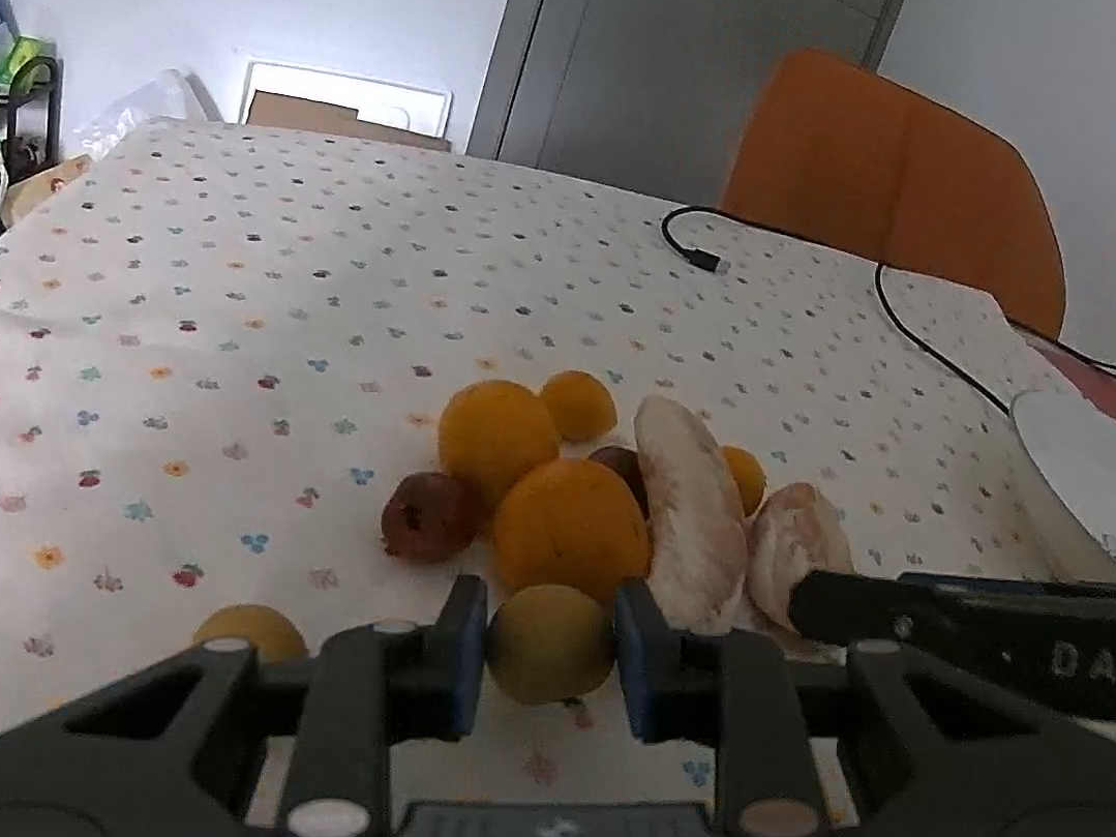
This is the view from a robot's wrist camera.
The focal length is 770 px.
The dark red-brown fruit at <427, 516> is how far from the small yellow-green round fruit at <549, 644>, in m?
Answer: 0.072m
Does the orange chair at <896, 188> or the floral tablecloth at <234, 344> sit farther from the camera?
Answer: The orange chair
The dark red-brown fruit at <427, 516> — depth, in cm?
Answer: 19.2cm
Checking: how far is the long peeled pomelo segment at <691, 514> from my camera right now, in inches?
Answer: 8.1in
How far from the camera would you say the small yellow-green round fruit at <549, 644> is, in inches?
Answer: 5.1in
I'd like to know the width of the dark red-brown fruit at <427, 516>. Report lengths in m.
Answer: 0.024m
